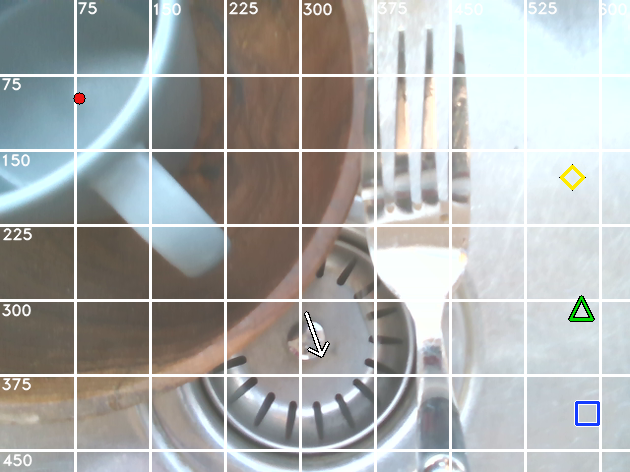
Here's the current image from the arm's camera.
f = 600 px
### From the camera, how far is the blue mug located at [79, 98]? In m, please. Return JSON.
{"estimate_m": 0.18}

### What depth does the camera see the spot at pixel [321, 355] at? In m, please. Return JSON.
{"estimate_m": 0.20}

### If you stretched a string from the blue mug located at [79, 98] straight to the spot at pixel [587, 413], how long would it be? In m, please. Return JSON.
{"estimate_m": 0.19}

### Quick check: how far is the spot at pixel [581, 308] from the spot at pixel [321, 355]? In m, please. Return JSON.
{"estimate_m": 0.09}

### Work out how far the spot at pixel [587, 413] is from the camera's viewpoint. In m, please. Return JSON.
{"estimate_m": 0.20}

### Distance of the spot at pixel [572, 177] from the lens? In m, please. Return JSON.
{"estimate_m": 0.21}

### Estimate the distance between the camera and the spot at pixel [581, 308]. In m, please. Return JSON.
{"estimate_m": 0.21}

